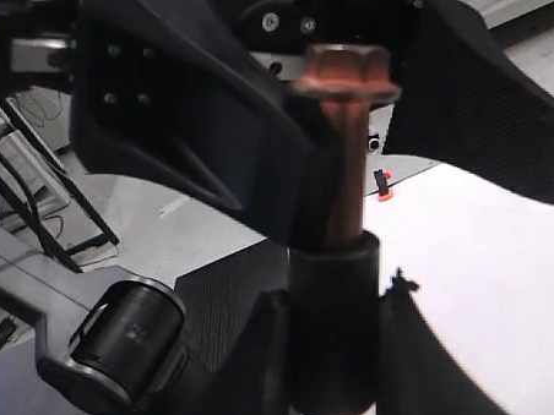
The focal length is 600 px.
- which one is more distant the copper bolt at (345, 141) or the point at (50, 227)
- The point at (50, 227), by depth.
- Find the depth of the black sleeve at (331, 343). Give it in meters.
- Close to 0.107 meters.
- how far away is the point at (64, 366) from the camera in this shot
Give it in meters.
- 0.455 meters.
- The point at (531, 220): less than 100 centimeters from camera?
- Yes.
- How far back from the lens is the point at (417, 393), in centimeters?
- Maybe 8.2 centimeters.
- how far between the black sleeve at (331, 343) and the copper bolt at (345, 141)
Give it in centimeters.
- 3.6 centimeters or so.
